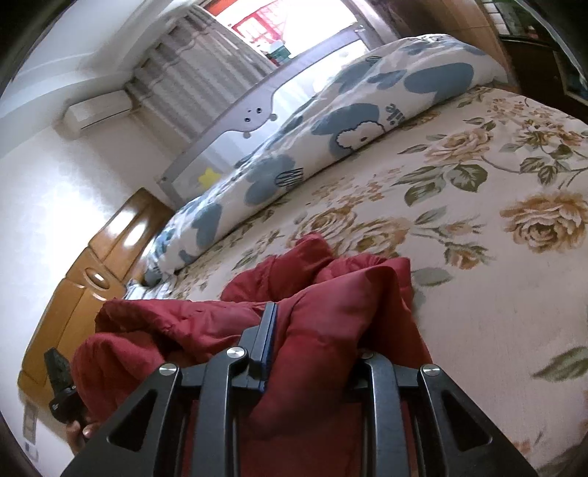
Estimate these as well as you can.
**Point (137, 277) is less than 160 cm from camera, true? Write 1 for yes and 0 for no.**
1

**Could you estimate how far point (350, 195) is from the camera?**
51.5 cm

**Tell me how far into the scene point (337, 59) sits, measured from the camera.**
97.5 cm

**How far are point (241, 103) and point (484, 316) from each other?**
153.7 cm

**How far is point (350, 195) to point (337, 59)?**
112.5 cm

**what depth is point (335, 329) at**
8.8 cm

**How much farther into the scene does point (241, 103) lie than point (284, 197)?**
39.8 cm

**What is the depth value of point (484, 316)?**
18.1 cm

